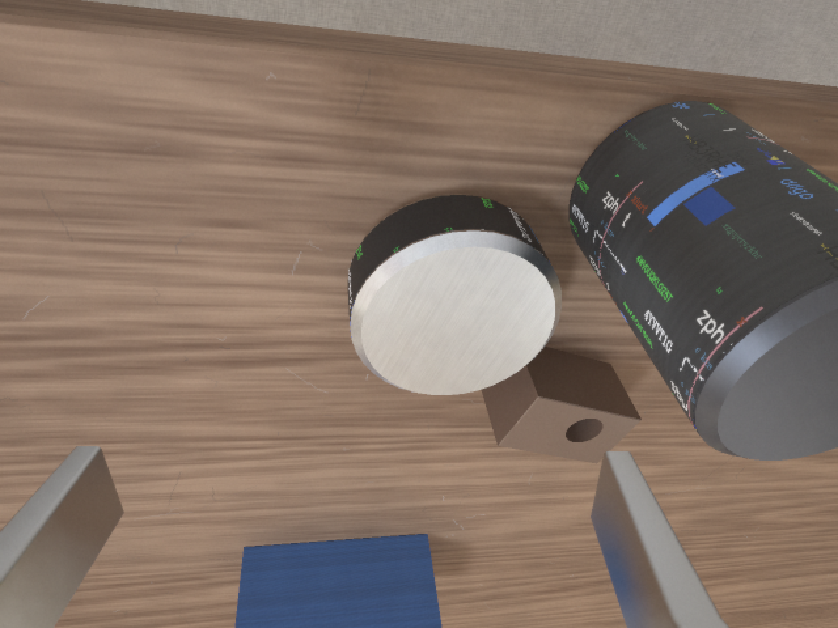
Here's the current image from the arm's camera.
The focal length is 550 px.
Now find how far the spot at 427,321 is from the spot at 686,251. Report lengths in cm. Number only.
9.3
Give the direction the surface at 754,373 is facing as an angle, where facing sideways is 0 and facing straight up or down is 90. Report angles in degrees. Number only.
89
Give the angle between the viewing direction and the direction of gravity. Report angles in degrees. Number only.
41
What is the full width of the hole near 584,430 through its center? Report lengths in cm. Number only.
1.8
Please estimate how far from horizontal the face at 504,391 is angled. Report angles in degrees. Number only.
90
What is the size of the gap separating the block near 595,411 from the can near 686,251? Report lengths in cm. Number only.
5.5
